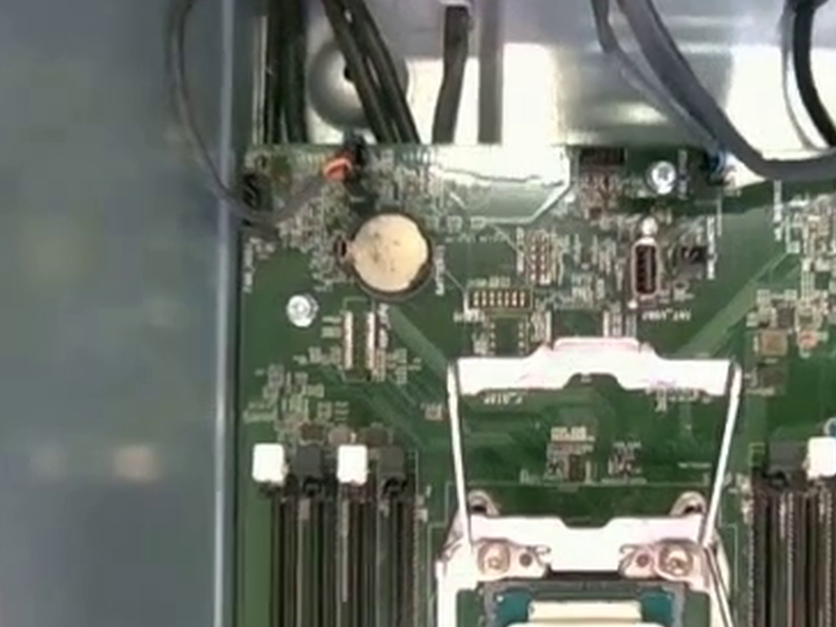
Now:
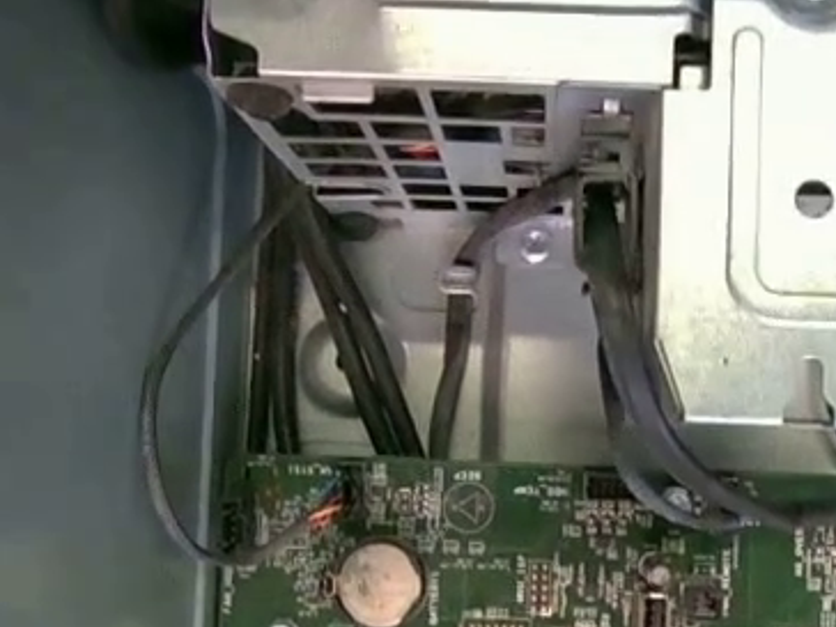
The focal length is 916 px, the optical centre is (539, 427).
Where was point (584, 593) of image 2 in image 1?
[580, 261]
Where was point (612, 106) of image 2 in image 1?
out of view
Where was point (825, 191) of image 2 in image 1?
out of view
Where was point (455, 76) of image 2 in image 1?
out of view
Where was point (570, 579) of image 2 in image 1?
[567, 249]
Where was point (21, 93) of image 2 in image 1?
out of view
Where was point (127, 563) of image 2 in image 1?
[159, 176]
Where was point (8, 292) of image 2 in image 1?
out of view
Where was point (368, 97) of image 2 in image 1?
out of view
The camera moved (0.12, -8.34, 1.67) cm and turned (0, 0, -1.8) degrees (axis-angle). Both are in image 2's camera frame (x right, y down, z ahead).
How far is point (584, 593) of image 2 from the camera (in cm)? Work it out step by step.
Match in image 1: (580, 261)
Lens distortion: small
With the camera's turn undone = (580, 261) rotated by (0, 0, 1.8) degrees = (585, 262)
Shift in y = 262 − 593 = -331 px
Pixels from centre = 262 − 427 = -165 px
Depth = (focal length × move down − pixels from centre × move ahead) ÷ shift = (916 × (-8.34) − (-165) × 1.67) ÷ (-331) = (-7639.44 − (-275.55)) ÷ (-331) = -7363.89 ÷ (-331) = 22.2 cm
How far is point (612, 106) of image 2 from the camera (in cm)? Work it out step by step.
Match in image 1: out of view, so can't triangulate
Depth ≈ 15.2 cm
